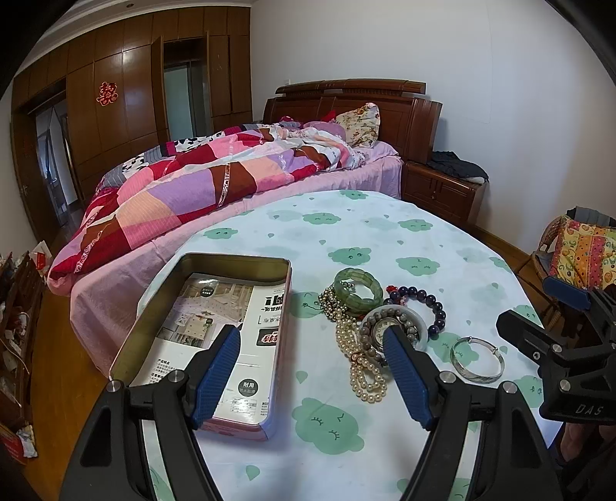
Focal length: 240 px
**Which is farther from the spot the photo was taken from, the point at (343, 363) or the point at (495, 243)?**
The point at (495, 243)

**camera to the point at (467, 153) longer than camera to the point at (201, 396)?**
Yes

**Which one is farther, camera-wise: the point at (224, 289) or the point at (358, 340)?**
The point at (224, 289)

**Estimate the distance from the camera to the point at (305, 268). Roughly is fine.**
34 cm

